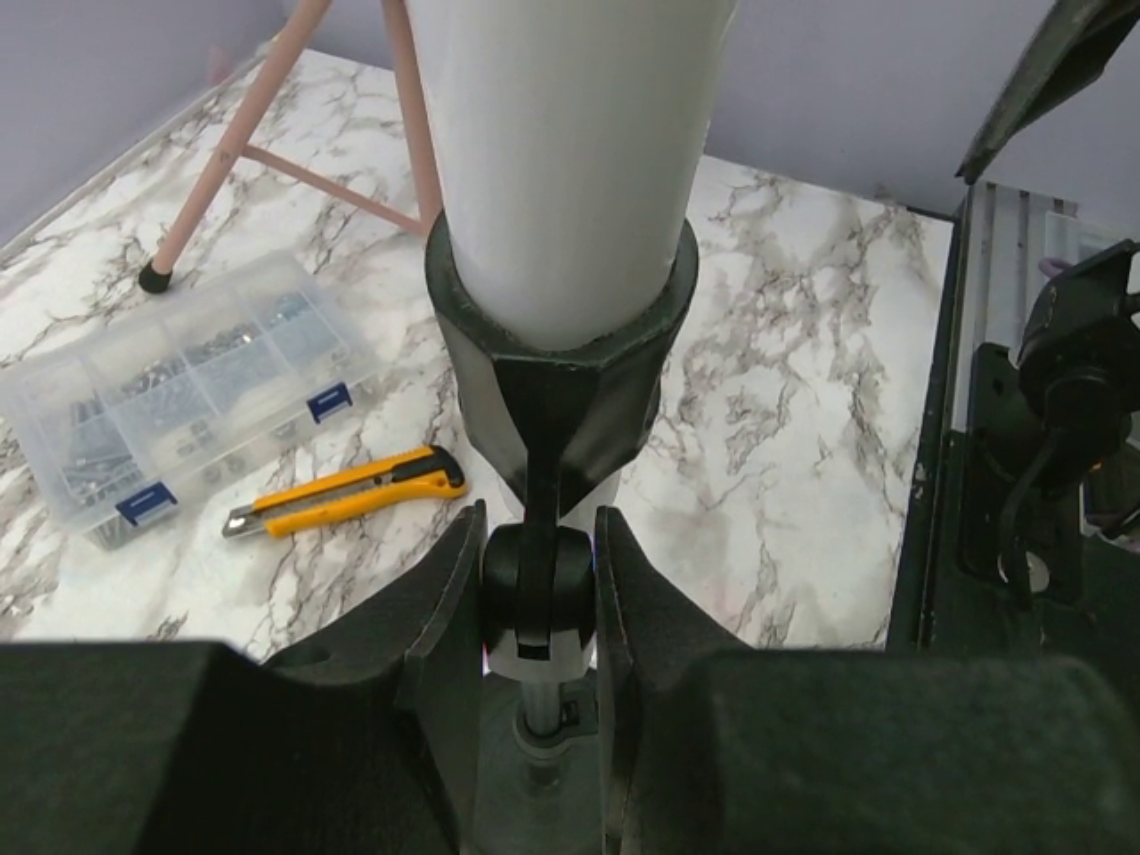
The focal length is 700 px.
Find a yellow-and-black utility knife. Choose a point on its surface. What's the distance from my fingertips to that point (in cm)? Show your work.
Where the fingertips would meet: pixel (544, 525), depth ≈ 14.9 cm
Yellow-and-black utility knife: pixel (424, 472), depth ≈ 43.6 cm
Ahead = object depth - fingertip depth = 43.6 - 14.9 = 28.7 cm
Right of the fingertips ≈ -8.7 cm
Down from the fingertips ≈ 0.4 cm
Distance = sqrt(ahead^2 + right^2 + down^2) = sqrt(28.7^2 + (-8.7)^2 + 0.4^2) = 30.0 cm
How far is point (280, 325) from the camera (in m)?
0.47
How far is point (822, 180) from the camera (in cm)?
68.6
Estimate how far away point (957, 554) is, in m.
0.43
